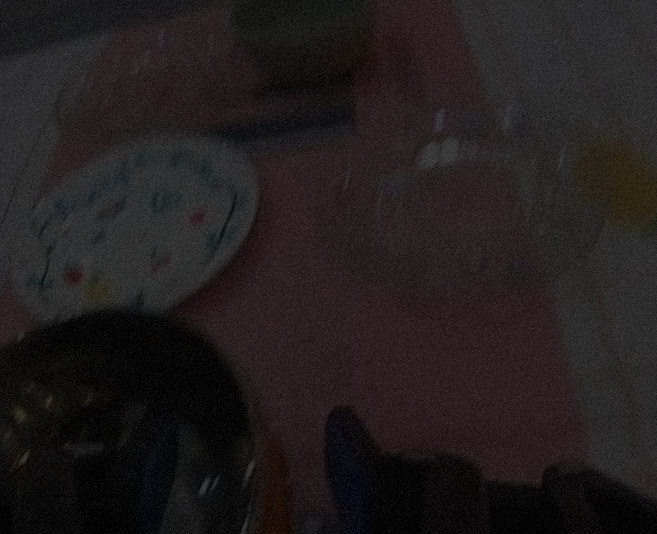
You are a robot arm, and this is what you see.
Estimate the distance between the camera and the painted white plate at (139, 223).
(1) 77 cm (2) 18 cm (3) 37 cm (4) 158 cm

3

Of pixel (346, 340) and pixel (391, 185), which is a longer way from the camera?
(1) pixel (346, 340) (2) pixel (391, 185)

2

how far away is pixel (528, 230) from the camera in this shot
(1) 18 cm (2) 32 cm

2

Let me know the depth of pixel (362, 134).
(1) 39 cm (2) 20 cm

1

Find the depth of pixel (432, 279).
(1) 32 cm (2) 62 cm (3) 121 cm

1

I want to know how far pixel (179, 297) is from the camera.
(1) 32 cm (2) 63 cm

1

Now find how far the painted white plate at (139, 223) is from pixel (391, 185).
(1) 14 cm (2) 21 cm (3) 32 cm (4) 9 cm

1

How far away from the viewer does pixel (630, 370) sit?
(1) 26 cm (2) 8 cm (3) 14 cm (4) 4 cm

1

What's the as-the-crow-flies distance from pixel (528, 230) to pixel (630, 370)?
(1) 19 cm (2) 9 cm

2

